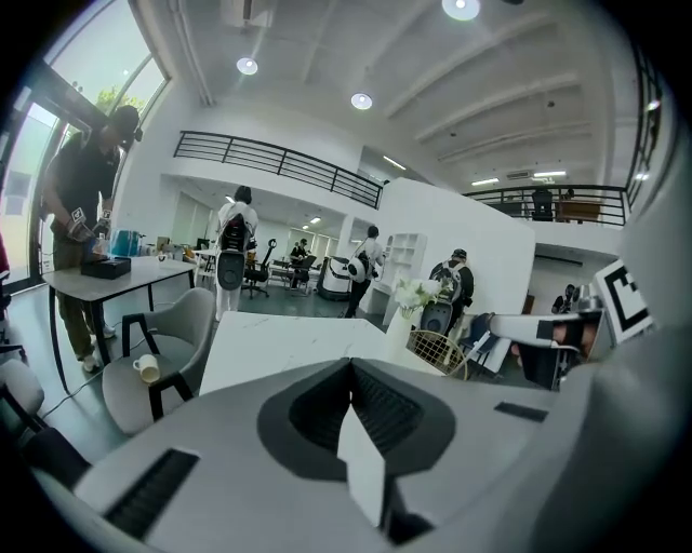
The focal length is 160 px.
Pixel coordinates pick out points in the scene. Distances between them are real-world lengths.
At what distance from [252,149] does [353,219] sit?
3.253 meters

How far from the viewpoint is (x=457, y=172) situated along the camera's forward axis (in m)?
5.283

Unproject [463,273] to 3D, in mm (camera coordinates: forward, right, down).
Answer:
(1578, 1287, -44)

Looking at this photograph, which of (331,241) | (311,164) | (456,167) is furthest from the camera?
(331,241)

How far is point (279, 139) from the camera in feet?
10.885

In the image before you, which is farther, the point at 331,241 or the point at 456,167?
the point at 331,241

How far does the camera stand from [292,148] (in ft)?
11.490

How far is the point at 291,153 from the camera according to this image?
3.498m

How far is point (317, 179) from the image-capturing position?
150.99 inches

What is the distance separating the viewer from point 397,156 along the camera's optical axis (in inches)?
180.81

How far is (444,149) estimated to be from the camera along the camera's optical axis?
4.507 metres

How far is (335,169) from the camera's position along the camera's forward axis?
395.9 cm

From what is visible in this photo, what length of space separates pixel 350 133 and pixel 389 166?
2210 millimetres

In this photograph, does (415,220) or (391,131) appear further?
(391,131)

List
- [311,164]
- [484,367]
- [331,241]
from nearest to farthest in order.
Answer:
[484,367] < [311,164] < [331,241]

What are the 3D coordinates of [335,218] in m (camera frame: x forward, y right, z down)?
(4.966, -0.338, -1.868)

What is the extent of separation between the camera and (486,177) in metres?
4.856

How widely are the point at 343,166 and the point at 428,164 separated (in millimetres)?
3463

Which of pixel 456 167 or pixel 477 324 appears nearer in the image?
pixel 477 324

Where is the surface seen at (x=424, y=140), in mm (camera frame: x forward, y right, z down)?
(4465, 2765, -4877)

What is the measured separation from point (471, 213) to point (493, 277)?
3.546 feet

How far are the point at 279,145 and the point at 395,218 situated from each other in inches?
139.94

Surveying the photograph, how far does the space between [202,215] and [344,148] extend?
20.423ft
